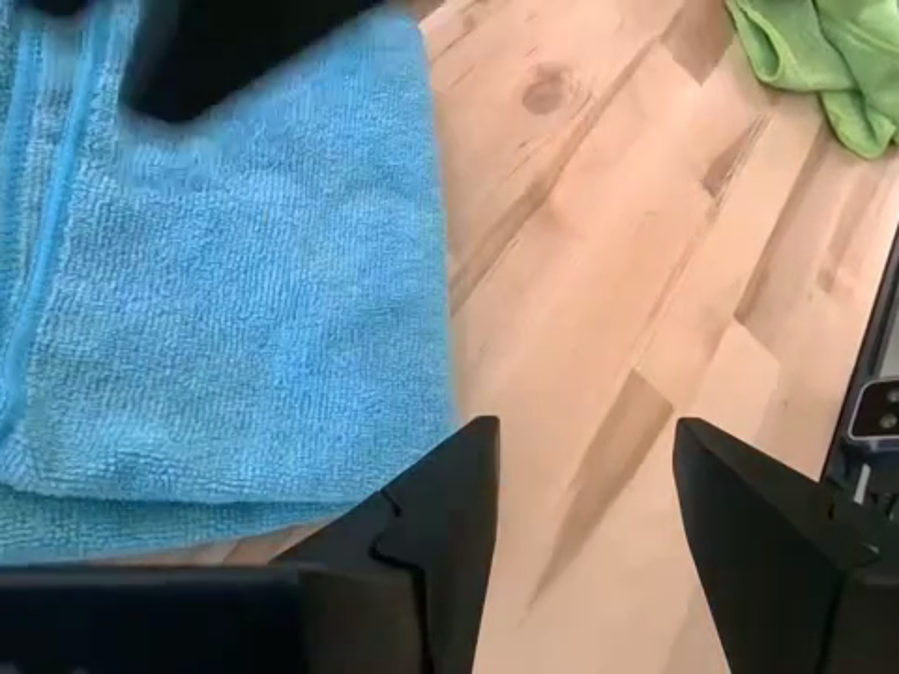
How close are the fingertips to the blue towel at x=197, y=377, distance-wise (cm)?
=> 15
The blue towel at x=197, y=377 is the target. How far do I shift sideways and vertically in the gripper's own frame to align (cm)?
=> 12 left and 2 down
